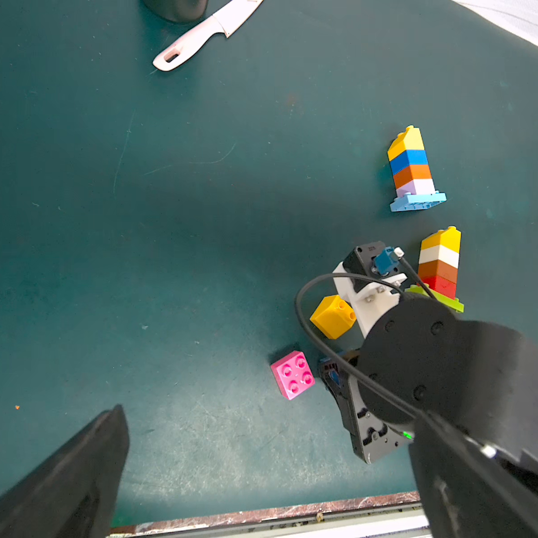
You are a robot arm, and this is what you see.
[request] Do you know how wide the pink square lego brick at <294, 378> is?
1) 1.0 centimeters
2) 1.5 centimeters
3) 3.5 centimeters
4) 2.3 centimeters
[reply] 3)
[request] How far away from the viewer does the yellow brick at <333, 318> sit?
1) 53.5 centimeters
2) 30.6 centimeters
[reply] 2)
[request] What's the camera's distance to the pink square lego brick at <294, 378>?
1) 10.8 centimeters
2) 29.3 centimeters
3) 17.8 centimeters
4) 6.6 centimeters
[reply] 2)
